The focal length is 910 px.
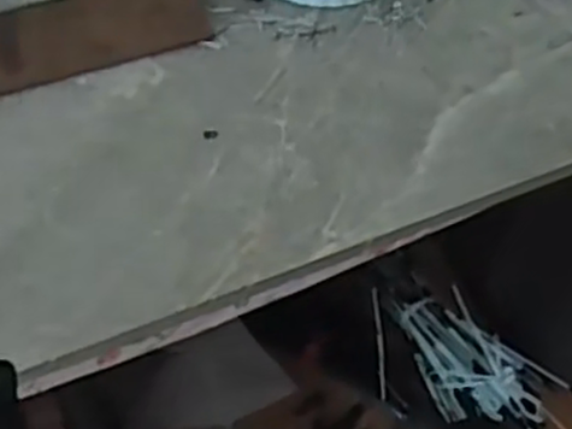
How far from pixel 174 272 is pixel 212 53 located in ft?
0.407

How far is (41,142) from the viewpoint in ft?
1.301

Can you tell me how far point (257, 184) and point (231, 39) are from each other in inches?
3.56

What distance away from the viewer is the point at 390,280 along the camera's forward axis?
1.220 meters

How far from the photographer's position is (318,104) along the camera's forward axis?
41.5cm

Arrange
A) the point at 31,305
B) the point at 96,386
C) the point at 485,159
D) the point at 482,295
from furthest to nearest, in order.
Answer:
the point at 482,295 → the point at 96,386 → the point at 485,159 → the point at 31,305

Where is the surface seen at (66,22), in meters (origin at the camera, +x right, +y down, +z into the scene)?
(-0.101, -0.088, 0.414)

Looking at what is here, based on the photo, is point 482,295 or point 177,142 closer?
point 177,142

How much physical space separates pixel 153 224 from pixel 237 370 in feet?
2.533

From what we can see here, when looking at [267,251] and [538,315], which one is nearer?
[267,251]

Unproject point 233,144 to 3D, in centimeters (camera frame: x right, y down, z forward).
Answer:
(-2.3, -3.1, 40.0)

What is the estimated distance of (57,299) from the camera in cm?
35.5

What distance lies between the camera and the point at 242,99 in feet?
1.365

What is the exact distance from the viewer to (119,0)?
1.371 ft

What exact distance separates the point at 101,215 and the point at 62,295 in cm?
3.9

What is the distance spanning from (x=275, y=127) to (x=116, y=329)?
11.8 cm

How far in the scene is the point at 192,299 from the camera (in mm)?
356

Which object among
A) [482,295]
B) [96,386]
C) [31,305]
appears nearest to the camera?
[31,305]

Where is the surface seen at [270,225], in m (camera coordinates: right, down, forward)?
(-0.006, 0.005, 0.376)

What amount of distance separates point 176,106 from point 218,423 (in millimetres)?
772

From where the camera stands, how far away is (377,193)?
385 millimetres

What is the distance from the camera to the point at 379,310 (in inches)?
47.51

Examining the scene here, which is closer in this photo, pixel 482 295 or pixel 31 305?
pixel 31 305
